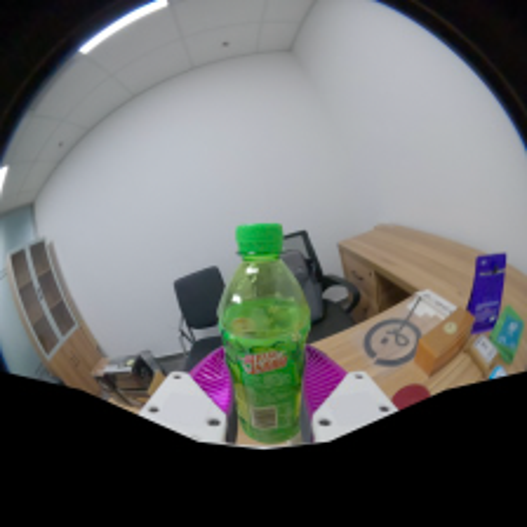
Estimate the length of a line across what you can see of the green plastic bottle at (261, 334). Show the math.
True size ≈ 4.3 cm
Edges: (222, 334), (307, 334)
Apparent size = 307 − 222 = 85 px
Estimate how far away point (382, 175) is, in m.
1.10
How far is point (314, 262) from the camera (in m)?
1.14
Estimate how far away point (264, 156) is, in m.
1.40
